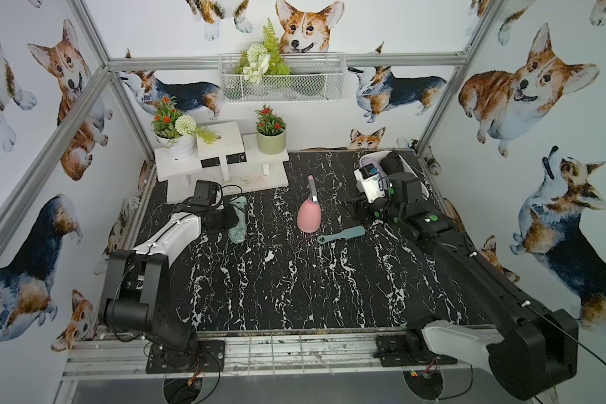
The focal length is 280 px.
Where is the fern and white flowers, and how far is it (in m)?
(260, 60), 0.804 m
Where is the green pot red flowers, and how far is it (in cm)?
(271, 129), 92.6 cm
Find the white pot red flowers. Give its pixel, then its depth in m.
(177, 133), 0.899 m
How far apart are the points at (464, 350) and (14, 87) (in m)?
1.06
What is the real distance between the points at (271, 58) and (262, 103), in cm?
16.6
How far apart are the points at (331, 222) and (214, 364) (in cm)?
56.4
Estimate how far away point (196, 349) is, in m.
0.70
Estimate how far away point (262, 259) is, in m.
0.93
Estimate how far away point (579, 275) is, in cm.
63.8
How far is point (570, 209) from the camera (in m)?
0.65
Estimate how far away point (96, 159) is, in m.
0.87
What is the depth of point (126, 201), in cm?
107.4
